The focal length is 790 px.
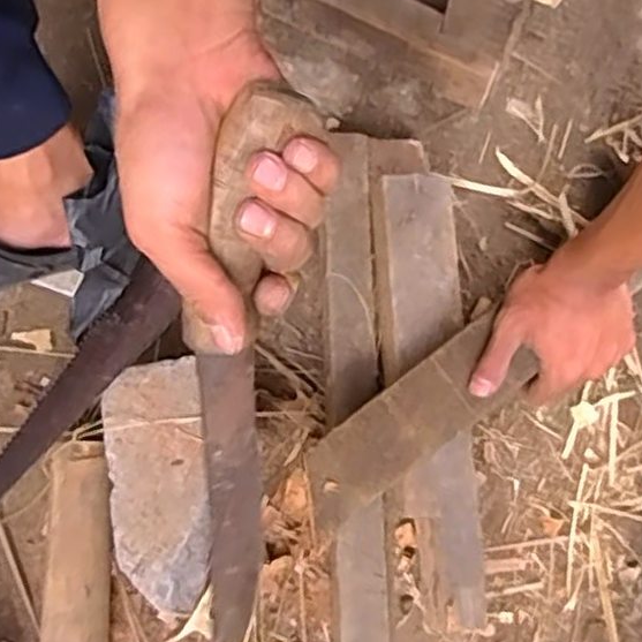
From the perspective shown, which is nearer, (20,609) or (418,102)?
(20,609)

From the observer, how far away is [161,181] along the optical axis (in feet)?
0.993

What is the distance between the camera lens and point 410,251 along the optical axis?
627 mm

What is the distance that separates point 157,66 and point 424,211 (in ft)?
1.189

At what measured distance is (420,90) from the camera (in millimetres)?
753

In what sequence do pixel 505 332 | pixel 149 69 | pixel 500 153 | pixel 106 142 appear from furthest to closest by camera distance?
pixel 500 153, pixel 106 142, pixel 505 332, pixel 149 69

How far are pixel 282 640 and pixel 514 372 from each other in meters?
0.280

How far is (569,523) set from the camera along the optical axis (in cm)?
65.4

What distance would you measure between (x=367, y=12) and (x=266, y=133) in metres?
0.450

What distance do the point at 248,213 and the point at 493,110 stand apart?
1.630 ft

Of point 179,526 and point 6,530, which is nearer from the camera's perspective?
point 179,526

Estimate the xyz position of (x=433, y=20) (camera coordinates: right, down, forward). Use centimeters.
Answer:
(9.9, -26.4, 69.9)

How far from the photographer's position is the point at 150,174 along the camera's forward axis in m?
0.302

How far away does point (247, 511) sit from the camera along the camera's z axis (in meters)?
0.438

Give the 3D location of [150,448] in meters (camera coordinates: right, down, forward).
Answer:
(-0.128, 0.097, 0.601)

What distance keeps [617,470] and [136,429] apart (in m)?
0.401

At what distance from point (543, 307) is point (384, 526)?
0.677 feet

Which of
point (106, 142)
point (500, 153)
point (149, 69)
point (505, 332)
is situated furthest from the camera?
point (500, 153)

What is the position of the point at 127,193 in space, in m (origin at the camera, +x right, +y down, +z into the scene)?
(-0.073, -0.048, 0.304)

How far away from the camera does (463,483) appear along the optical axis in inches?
23.05

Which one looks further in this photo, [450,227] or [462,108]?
[462,108]

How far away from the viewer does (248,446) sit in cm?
41.7

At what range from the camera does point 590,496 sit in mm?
659
